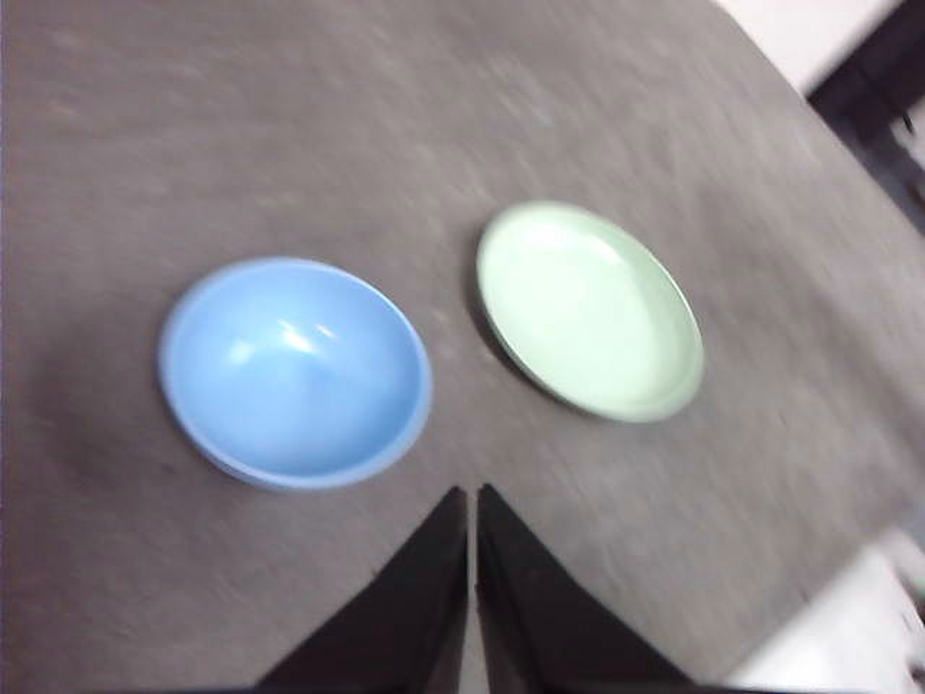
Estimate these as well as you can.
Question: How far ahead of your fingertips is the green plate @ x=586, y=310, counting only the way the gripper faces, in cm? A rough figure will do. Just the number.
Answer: 41

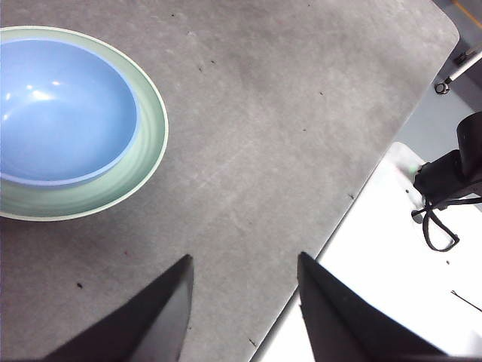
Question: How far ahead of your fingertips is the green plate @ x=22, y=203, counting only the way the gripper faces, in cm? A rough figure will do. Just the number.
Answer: 13

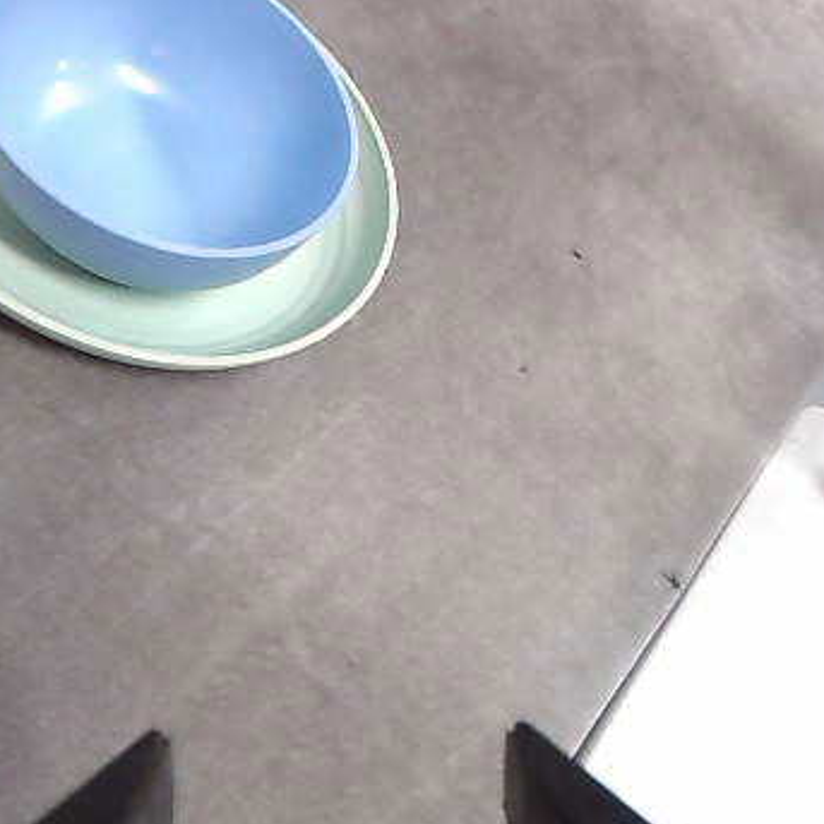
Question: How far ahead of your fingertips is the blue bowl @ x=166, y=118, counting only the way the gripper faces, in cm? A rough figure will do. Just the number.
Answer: 34

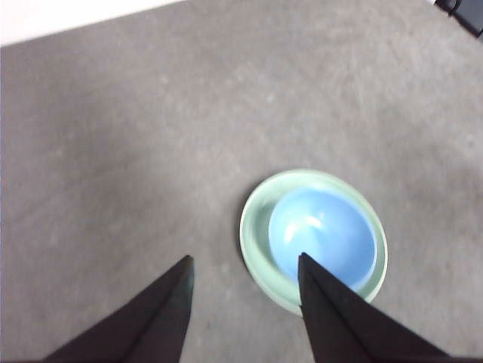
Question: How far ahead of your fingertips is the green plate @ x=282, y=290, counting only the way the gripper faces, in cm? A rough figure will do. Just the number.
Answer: 24

